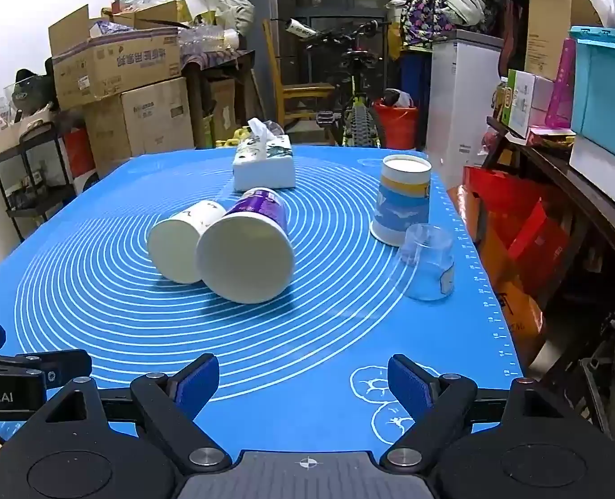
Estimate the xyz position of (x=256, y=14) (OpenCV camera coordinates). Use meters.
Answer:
(-0.324, -1.562, 1.793)

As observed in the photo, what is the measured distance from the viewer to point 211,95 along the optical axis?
5.055ft

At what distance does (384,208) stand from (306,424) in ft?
0.76

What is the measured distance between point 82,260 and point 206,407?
0.946ft

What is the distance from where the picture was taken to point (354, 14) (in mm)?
2495

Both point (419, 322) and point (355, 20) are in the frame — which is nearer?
point (419, 322)

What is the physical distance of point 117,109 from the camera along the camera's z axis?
96.3cm

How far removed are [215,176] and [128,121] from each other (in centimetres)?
72.3

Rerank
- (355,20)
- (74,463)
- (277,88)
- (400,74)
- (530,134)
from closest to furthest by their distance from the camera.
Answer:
(74,463) < (530,134) < (277,88) < (400,74) < (355,20)

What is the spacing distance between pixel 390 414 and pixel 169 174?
564mm

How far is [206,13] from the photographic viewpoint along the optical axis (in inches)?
64.65

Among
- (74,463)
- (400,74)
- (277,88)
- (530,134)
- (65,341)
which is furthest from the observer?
(400,74)

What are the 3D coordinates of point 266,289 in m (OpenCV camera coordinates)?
(-0.033, 0.033, 0.273)

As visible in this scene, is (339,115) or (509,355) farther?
(339,115)

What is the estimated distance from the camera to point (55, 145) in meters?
0.98

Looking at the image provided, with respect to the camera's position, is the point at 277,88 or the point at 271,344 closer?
the point at 271,344

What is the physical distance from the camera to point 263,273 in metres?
0.27

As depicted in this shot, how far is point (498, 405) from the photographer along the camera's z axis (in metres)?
0.08

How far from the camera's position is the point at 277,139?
53.7cm

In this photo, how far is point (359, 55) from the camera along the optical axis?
0.95 m

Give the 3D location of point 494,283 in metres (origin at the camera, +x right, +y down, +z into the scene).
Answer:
(0.396, 0.064, 0.631)

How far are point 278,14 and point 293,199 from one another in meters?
2.38

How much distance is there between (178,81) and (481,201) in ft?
3.95
